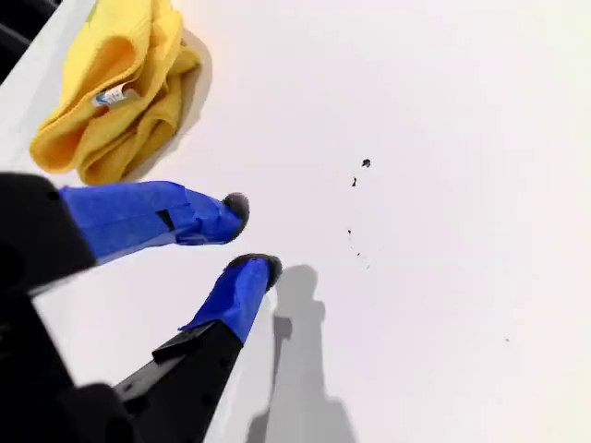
Is the surface at (244, 15) or is the surface at (511, 172) the farther one from the camera?
the surface at (244, 15)
When you look at this picture and think about how far things are from the camera, which would you say is nearer, the surface at (514, 405) or the surface at (460, 189)?
the surface at (514, 405)
Straight-line distance, the surface at (514, 405) to the surface at (460, 189) in centimeters?
6.3 cm
How far into the scene is the surface at (348, 305), counting from the camera in centimeters?
14.4 cm
What's the distance from my viewpoint to the surface at (179, 138) in centimeters?
25.2 cm
What's the 3D distance the surface at (179, 138) to the surface at (244, 15) in centimeters?
8.5 cm
The surface at (434, 354) is how far from the camera in centimeters?
12.2 cm
